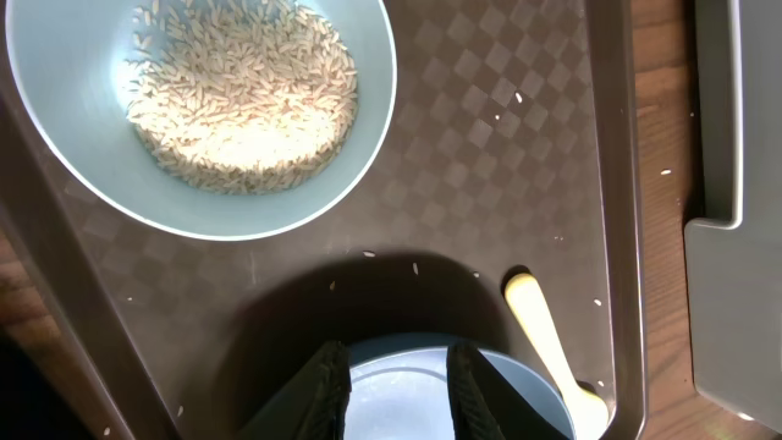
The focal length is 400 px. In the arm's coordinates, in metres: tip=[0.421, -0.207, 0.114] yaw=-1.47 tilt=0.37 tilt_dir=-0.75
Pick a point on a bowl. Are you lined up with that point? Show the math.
Bowl: at (69, 37)
Spot straight below the gripper: (329, 239)
Gap right in the picture ≈ -0.090 m
Gap up in the picture ≈ 0.084 m
Picture right, in the arm's axes = (cos(yaw), sin(yaw)) = (cos(-1.47), sin(-1.47)) = (0.101, -0.995)
Picture up, in the arm's axes = (-sin(yaw), cos(yaw)) = (0.995, 0.101)
Move = gap right × picture right + gap up × picture up = -0.090 × (0.101, -0.995) + 0.084 × (0.995, 0.101) = (0.074, 0.098) m
Goal = tip + move = (0.421, -0.207) + (0.074, 0.098) = (0.495, -0.109) m
Length of the move = √(0.074² + 0.098²) = 0.123 m
Lined up (within 0.02 m)? 0.123 ≥ 0.02, so no
